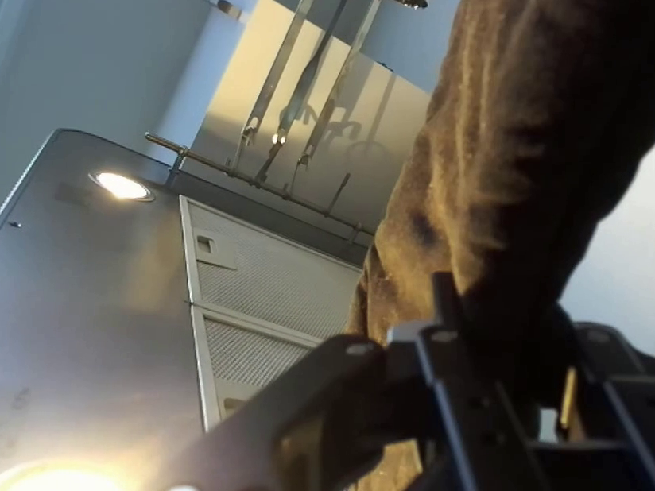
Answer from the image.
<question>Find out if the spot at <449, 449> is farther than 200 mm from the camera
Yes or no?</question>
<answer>No</answer>
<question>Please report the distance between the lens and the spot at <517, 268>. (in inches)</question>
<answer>The spot at <517, 268> sits about 4.9 in away.</answer>
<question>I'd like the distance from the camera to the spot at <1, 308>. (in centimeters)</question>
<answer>The depth is 35.5 cm.</answer>
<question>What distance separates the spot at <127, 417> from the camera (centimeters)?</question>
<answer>31.8 cm or so.</answer>
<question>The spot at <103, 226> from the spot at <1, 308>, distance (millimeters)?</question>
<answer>Roughly 177 mm in a straight line.</answer>
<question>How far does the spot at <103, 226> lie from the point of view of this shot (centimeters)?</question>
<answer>Close to 52.5 cm.</answer>
